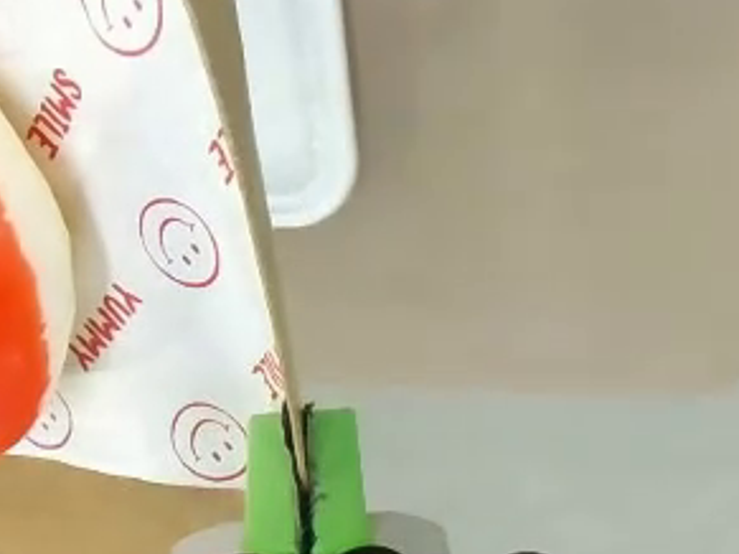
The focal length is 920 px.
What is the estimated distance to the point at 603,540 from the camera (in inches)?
66.89

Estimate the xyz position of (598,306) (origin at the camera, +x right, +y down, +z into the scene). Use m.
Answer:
(0.137, 0.018, 0.539)

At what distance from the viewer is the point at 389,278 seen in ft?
1.82

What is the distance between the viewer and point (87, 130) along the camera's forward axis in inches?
6.01

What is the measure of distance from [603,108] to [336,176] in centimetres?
14.9

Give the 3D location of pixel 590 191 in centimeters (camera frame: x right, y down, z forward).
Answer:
(12.4, -4.5, 50.2)

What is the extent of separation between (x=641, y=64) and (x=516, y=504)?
1357 mm

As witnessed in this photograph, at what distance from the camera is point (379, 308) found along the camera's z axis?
56.7cm

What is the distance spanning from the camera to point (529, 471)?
1.66 m

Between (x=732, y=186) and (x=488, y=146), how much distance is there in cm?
14.0

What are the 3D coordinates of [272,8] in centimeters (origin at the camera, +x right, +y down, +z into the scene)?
(-4.9, -14.1, 46.7)

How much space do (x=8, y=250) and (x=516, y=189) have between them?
15.53 inches

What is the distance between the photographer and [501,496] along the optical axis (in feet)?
5.58

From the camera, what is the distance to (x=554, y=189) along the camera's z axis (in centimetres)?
50.5

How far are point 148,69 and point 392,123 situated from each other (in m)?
0.37

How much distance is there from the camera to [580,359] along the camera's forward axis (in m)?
0.56

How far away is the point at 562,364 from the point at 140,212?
1.443ft

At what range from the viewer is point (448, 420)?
1644 millimetres
